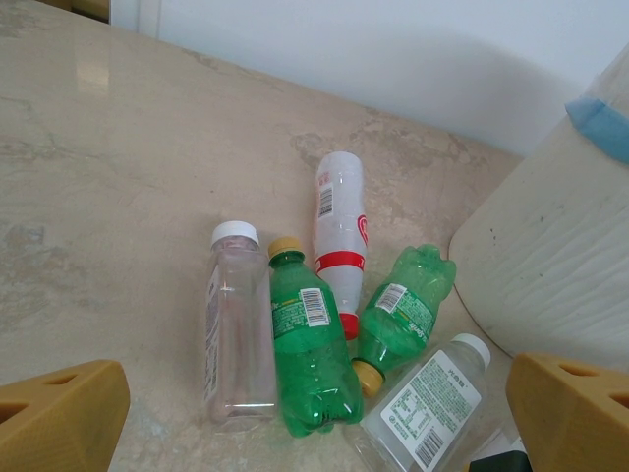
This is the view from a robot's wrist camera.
If the white cap at [470, 339] were shoved straight away from the yellow cap at [370, 378], which way would it slide in the camera's view, right or left?
Right.
Suppose the yellow cap at [370, 378] slid a tiny bit right within the picture. Would its on-screen distance from the white cap at [470, 339] grow?
No.
After applying np.flipud to the image, which would appear lower, the white bottle at [339, 216] or the green bottle at [398, 319]?
The white bottle.
Suppose the picture is drawn on a screen starting at its bottom row. Which shows up first, the white bottle at [339, 216] or the yellow cap at [370, 378]?
The yellow cap.
